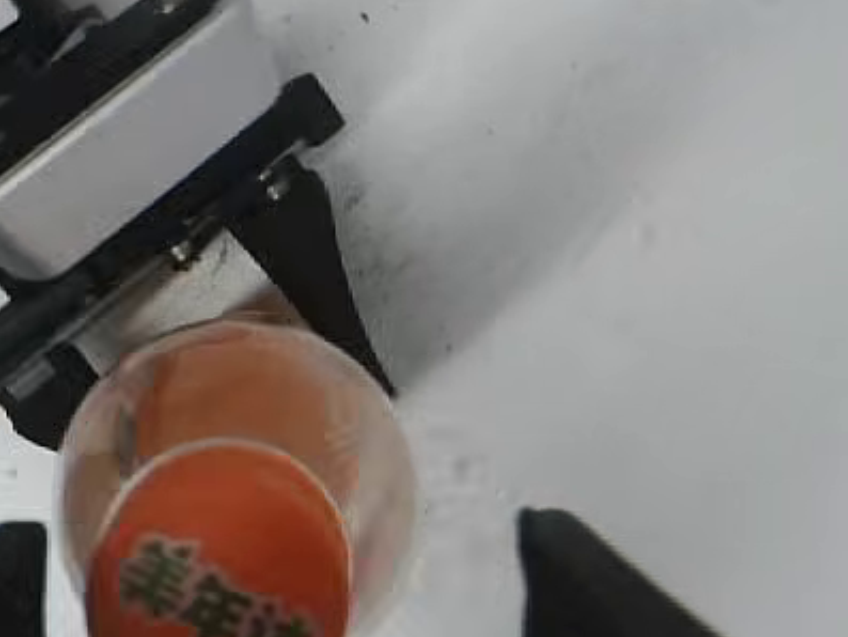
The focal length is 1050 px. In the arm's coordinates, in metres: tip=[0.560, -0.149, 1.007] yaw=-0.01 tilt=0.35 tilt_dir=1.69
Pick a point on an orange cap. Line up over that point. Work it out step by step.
Orange cap: pixel (218, 588)
Where the gripper would land: (285, 602)
Gap right in the image ≈ -0.006 m
Gap up in the image ≈ 0.006 m
Image right, in the arm's axes = (cos(yaw), sin(yaw)) = (cos(-0.01), sin(-0.01)) = (1.000, -0.010)
Image up, in the arm's axes = (-sin(yaw), cos(yaw)) = (0.010, 1.000)
Move = gap right × image right + gap up × image up = -0.006 × (1.000, -0.010) + 0.006 × (0.010, 1.000) = (-0.006, 0.006) m
Goal = tip + move = (0.560, -0.149) + (-0.006, 0.006) = (0.554, -0.143) m
Length of the move = √((-0.006)² + 0.006²) = 0.008 m
Lined up already (within 0.02 m)? 0.008 < 0.02, so yes
